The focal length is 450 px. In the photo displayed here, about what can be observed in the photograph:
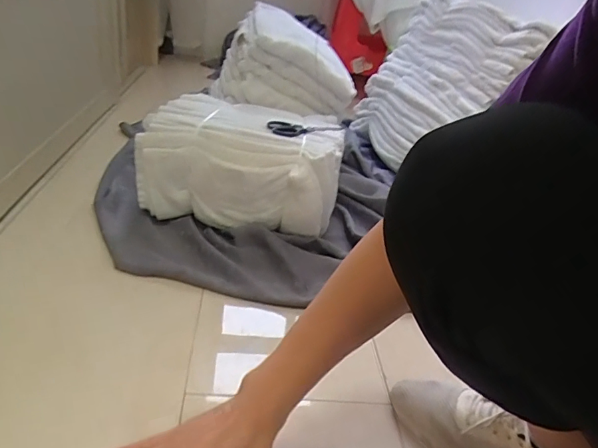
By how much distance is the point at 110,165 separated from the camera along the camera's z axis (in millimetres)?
988

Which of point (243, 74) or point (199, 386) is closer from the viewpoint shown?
point (199, 386)

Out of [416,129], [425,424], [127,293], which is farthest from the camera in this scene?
[416,129]

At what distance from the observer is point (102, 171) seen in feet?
3.251

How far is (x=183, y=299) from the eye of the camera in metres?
0.690

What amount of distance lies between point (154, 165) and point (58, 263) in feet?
0.734

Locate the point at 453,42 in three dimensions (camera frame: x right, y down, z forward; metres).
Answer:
(0.383, -0.449, 1.113)

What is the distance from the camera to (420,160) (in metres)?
0.267

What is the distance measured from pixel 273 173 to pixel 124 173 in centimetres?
35.5

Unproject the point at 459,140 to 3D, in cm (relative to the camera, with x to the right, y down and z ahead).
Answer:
(9.4, -4.9, 26.3)

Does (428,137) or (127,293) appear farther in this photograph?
(127,293)

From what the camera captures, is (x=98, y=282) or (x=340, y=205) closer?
(x=98, y=282)

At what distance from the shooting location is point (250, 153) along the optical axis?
76.6 centimetres

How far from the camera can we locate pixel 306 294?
0.720 metres

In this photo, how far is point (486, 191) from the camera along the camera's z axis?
28.4 centimetres

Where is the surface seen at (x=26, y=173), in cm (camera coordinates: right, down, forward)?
(-55.2, -10.2, 89.1)

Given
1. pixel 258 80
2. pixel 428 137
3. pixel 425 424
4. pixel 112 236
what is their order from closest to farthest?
pixel 428 137
pixel 425 424
pixel 112 236
pixel 258 80

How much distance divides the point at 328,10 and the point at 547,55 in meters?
2.049

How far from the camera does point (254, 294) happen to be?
0.700m

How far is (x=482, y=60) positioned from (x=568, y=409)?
2.789 ft

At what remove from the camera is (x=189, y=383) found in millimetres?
545

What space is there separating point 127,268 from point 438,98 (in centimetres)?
81.1

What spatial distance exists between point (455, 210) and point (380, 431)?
34.9 centimetres
